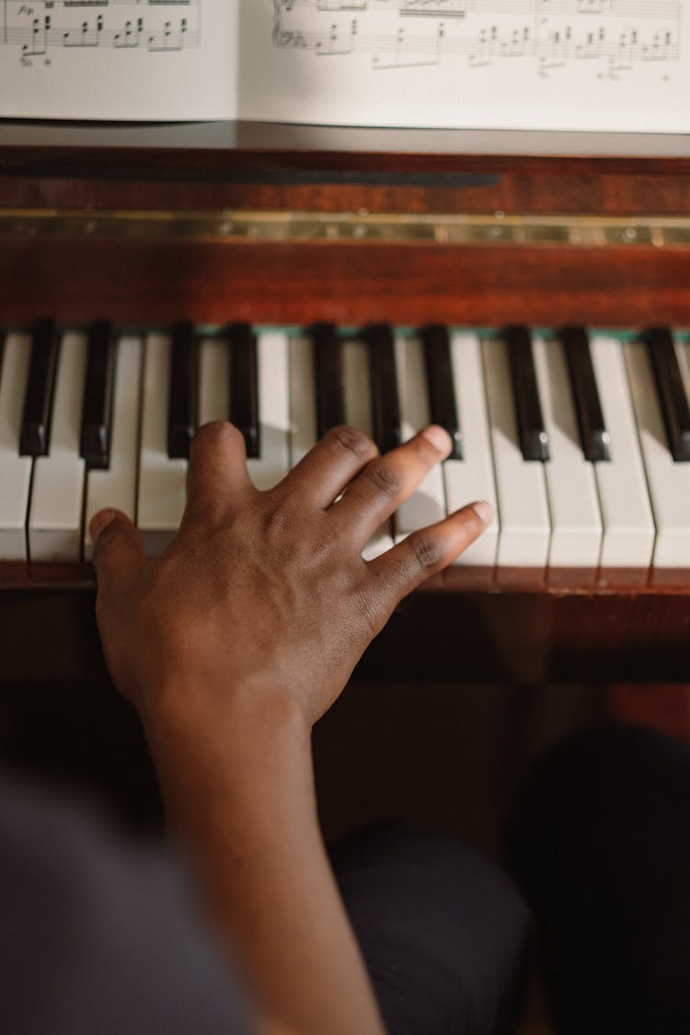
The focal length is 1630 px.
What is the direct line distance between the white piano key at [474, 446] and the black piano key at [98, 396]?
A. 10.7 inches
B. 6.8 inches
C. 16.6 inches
B
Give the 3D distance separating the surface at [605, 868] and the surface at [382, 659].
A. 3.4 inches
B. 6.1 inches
B
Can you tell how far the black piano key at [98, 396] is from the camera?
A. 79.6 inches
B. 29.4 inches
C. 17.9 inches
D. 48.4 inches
B
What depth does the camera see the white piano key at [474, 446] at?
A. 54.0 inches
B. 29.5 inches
B
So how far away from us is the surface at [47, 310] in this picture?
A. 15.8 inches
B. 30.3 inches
B
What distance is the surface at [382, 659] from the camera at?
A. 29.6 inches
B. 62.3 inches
A
